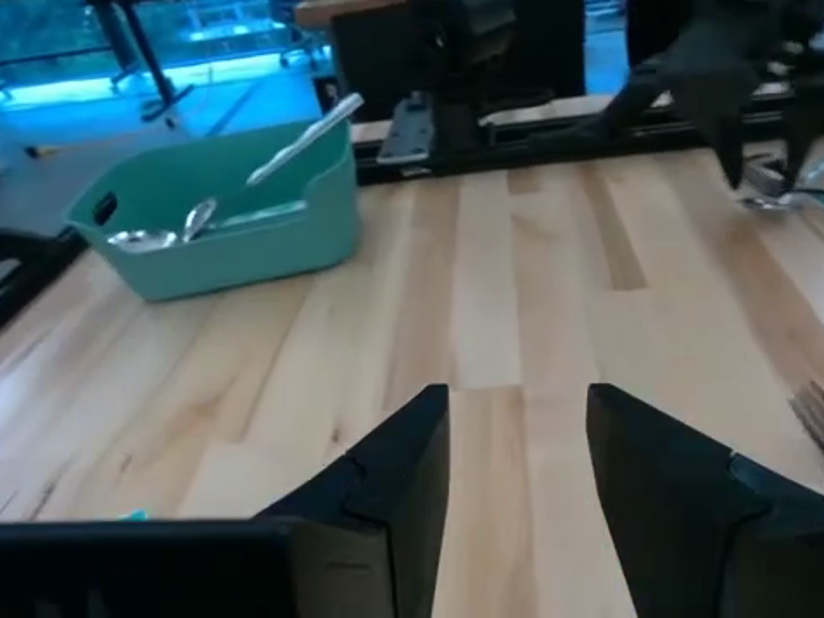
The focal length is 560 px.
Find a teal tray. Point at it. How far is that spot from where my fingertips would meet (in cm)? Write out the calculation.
Where the fingertips would meet: pixel (520, 410), depth: about 11.0 cm
Teal tray: pixel (142, 197), depth: about 47.0 cm
Ahead = object depth - fingertip depth = 47.0 - 11.0 = 36.0 cm
Right of the fingertips: about -28.6 cm
Down from the fingertips: about -11.6 cm
Distance = sqrt(ahead^2 + right^2 + down^2) = sqrt(36.0^2 + (-28.6)^2 + (-11.6)^2) = 47.4 cm
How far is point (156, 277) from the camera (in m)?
0.412
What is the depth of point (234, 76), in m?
4.100
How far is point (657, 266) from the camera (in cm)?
38.2
